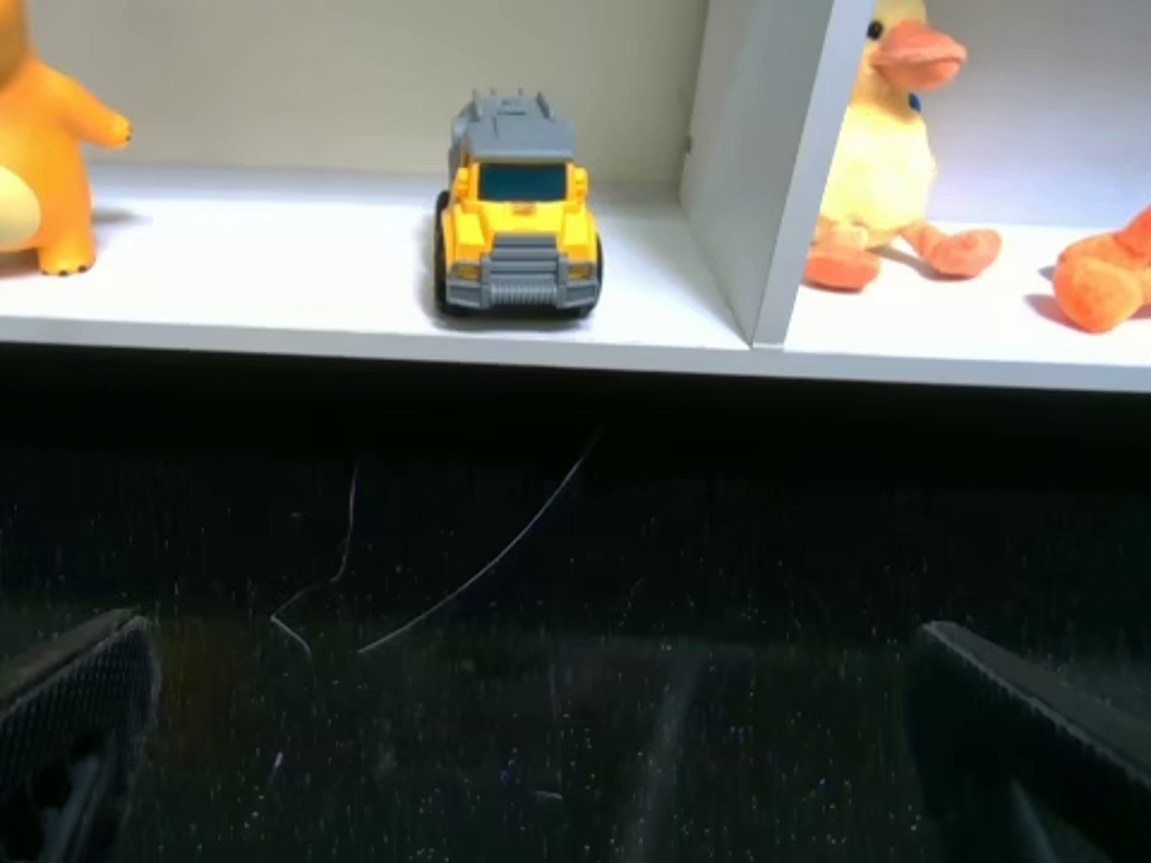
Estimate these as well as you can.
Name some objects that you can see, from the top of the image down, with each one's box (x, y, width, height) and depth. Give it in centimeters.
1. yellow plush duck: [806, 0, 196, 290]; 33.2 cm
2. yellow toy truck: [434, 93, 170, 223]; 26.9 cm

